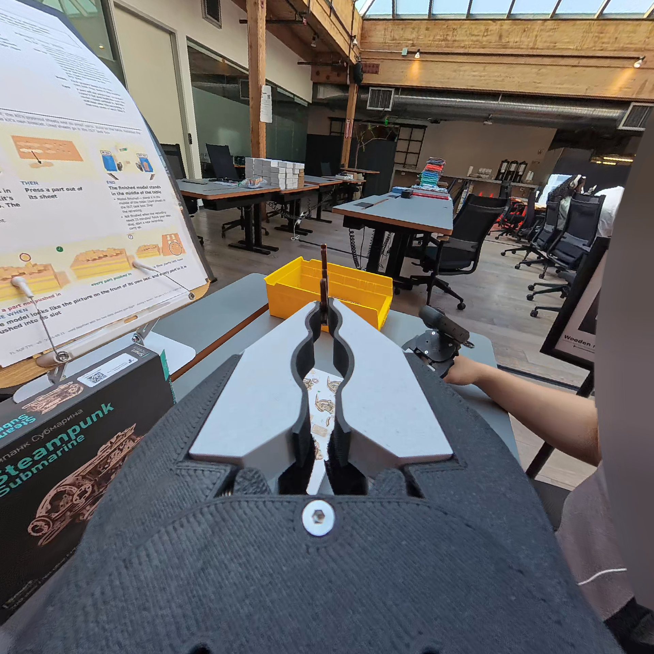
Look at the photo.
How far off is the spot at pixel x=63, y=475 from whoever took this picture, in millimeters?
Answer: 238
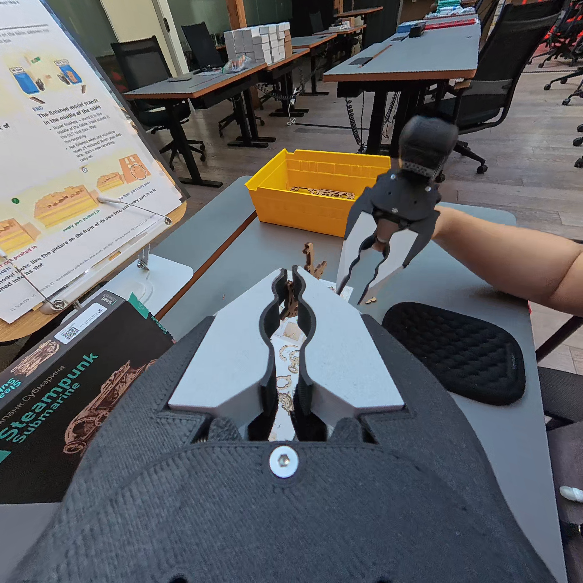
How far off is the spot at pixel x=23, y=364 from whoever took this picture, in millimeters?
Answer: 218
